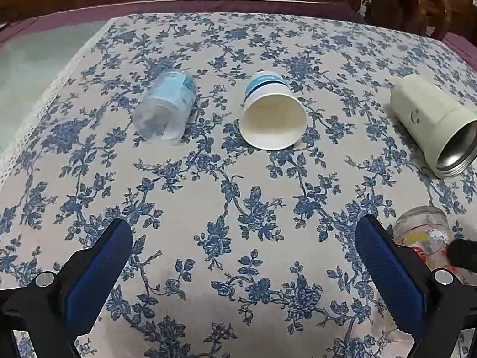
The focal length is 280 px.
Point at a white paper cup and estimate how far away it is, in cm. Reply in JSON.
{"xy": [273, 119], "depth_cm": 29.6}
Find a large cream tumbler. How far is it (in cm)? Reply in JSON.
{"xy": [449, 133], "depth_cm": 24.4}
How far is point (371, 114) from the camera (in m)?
0.37
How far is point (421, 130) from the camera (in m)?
0.29
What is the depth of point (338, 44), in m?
0.56
